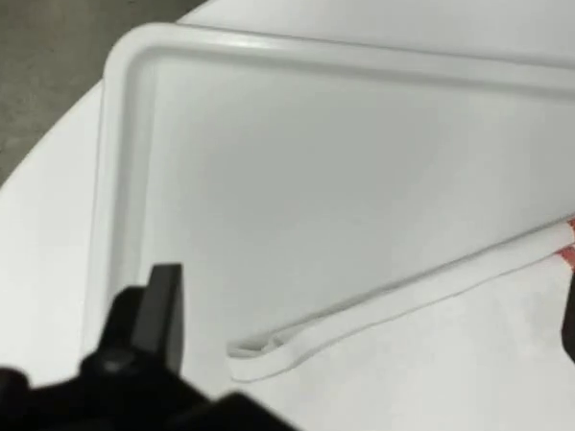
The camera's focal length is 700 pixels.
Prompt: How far does the camera sit from the spot at pixel <393, 419>?
(A) 17.2 inches
(B) 28.0 inches
Response: (A)

Prompt: How far away does the spot at pixel <312, 160> sit from the point where this was shot?
(A) 16.5 inches
(B) 23.4 inches
Response: (A)

Prompt: What is the distance between the camera and the spot at pixel <496, 339>?
(A) 9.0 inches
(B) 17.0 inches
Response: (B)

Prompt: The spot at pixel <86, 113> to the spot at pixel <393, 419>, how far?
(A) 36.9 inches
(B) 19.5 inches
(C) 10.3 inches
(D) 69.6 inches
Response: (C)

Prompt: How far does the camera sit from the spot at pixel <86, 113>?
(A) 7.9 inches
(B) 69.9 inches
(C) 16.4 inches
(D) 33.8 inches
Response: (C)

Prompt: Using depth, how far is the spot at pixel <92, 185> from the spot at pixel <496, 339>?
(A) 1.7 inches
(B) 3.1 inches
(C) 10.3 inches
(D) 5.6 inches
Response: (C)

Prompt: how about the spot at pixel <92, 185>, is it farther than 8 inches from the camera
(A) Yes
(B) No
Response: (A)

